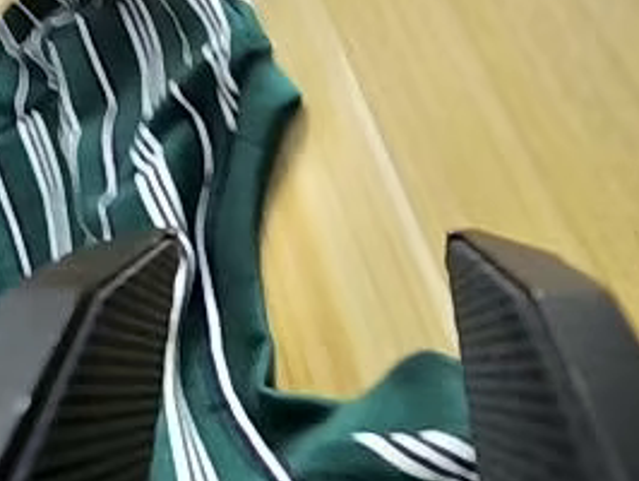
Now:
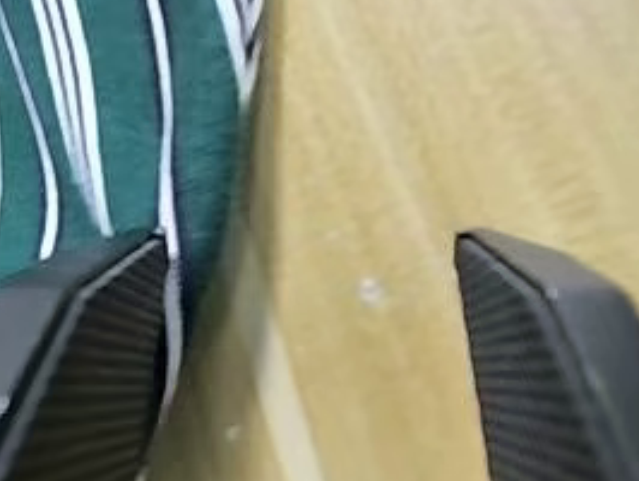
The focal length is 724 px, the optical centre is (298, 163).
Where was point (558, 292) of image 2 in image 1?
on the gripper
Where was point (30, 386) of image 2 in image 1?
on the gripper
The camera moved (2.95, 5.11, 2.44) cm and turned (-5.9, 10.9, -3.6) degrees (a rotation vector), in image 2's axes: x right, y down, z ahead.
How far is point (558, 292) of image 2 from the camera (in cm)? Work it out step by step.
Same point in image 1: it moves with the camera, so can't triangulate
Estimated depth ≈ 7.3 cm
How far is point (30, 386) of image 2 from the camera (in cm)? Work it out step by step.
Same point in image 1: it moves with the camera, so can't triangulate
Estimated depth ≈ 6.4 cm
